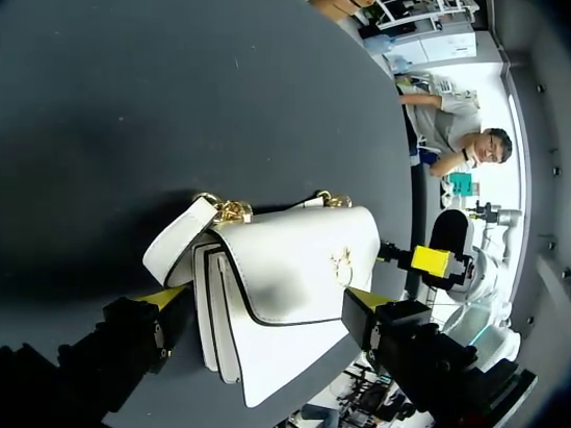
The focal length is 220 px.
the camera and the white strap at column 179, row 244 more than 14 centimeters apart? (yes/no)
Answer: No.
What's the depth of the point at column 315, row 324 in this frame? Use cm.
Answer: 16.1
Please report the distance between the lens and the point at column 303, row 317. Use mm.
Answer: 127
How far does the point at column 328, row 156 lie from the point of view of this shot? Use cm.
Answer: 26.4
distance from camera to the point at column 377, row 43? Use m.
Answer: 2.367
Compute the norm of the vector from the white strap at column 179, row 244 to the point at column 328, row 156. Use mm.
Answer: 213
